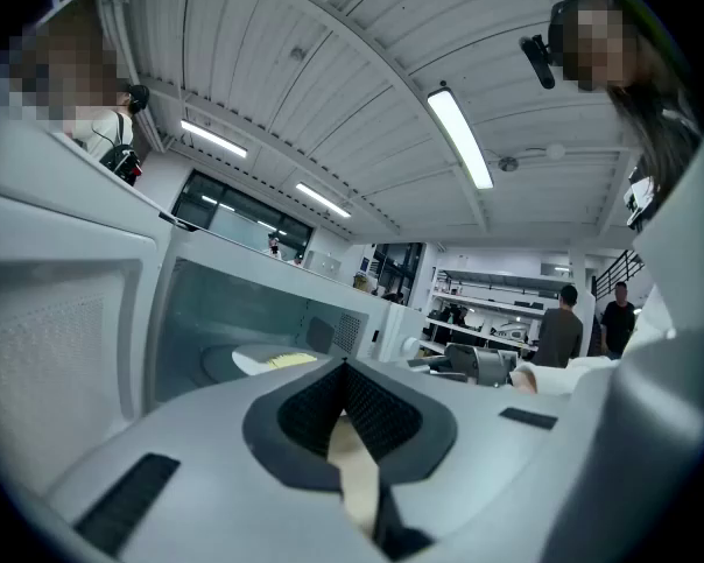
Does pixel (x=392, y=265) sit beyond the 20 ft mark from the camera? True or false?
false
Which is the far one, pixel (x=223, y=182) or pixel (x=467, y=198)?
pixel (x=223, y=182)
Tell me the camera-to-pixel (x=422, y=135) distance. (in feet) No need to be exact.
5 ft
